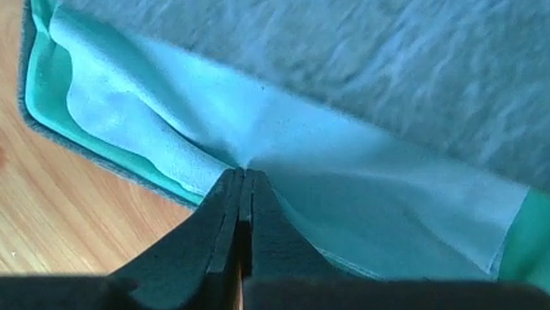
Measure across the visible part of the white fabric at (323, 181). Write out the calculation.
Real span ≈ 12.7 cm
Endpoints: (73, 81), (501, 253)
Span in the image = √((501 − 73)² + (253 − 81)²) = 461 px
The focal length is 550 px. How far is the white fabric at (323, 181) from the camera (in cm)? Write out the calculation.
Distance = focal length × real span / span in the image = 550 × 12.7 / 461 = 15.2 cm
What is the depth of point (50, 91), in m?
0.17
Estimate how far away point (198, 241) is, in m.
0.09
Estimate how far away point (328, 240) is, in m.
0.15
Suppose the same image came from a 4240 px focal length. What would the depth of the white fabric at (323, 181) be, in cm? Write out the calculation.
Distance = focal length × real span / span in the image = 4240 × 12.7 / 461 = 116.8 cm
